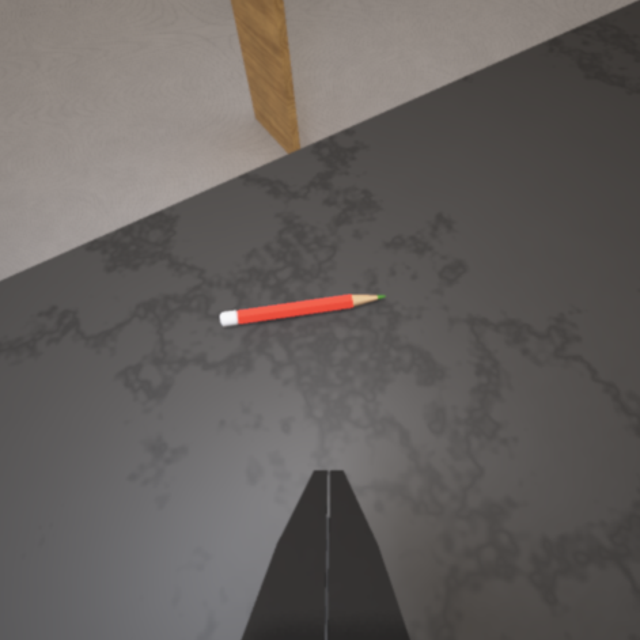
Operator: What depth would a depth sensor at the camera report for the pencil at x=295, y=309?
1) 379 mm
2) 265 mm
3) 543 mm
4) 776 mm
Robot: 2) 265 mm
Operator: Compute the depth of the surface at x=480, y=89 in camera coordinates.
1) 664 mm
2) 231 mm
3) 392 mm
Robot: 3) 392 mm
Operator: Along the viewing direction, how far away is the surface at x=480, y=527?
1) 75 mm
2) 46 mm
3) 124 mm
4) 203 mm
Robot: 4) 203 mm
Operator: Find the depth of the surface at x=400, y=133.
1) 221 mm
2) 364 mm
Robot: 2) 364 mm
